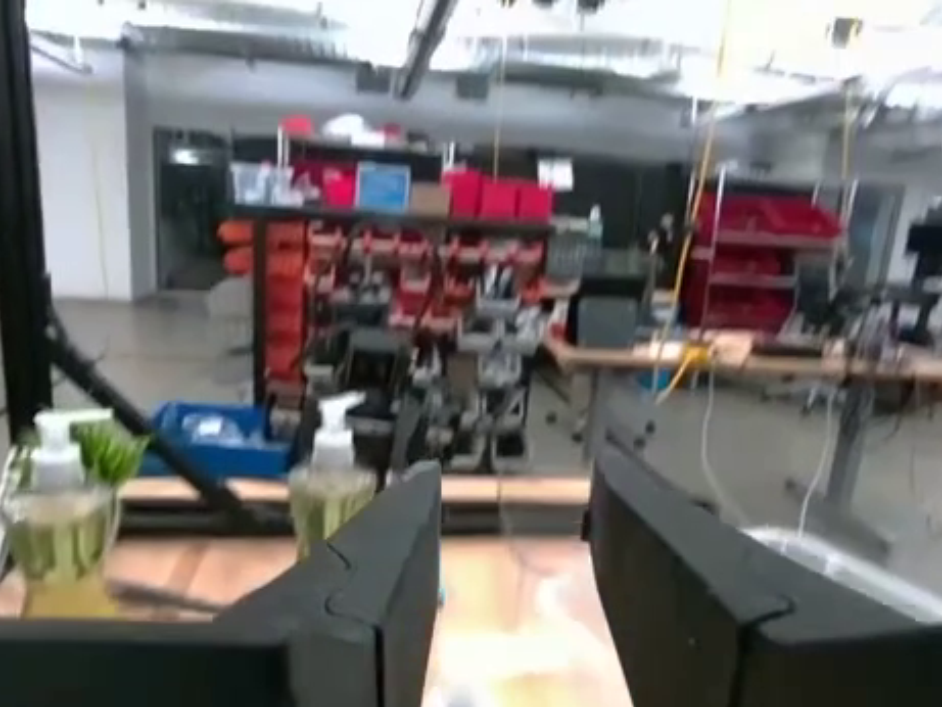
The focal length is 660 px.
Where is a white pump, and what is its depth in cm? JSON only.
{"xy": [58, 456], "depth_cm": 39.7}
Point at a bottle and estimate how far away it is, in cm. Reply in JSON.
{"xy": [62, 511], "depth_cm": 39.1}
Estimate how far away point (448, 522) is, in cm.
80.8
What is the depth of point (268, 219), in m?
2.699
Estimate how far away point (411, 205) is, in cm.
237.9
